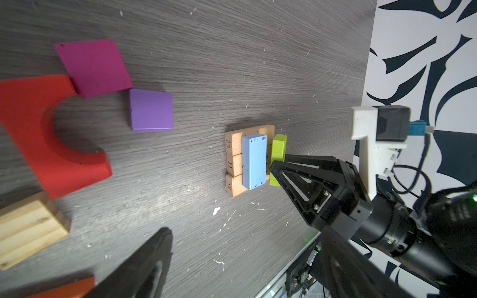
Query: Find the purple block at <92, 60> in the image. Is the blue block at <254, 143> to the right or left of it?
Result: right
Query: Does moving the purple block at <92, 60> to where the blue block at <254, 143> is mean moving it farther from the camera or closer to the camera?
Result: farther
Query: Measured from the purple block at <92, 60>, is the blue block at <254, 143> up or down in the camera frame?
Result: down
